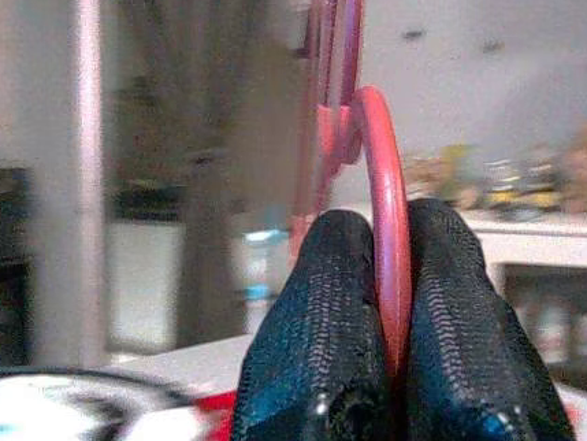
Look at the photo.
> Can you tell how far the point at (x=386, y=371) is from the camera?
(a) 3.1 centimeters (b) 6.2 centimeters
b
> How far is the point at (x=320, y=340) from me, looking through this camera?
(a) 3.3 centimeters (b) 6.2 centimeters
b
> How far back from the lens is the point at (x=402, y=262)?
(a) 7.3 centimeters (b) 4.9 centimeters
a
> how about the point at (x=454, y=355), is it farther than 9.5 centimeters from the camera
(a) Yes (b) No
b
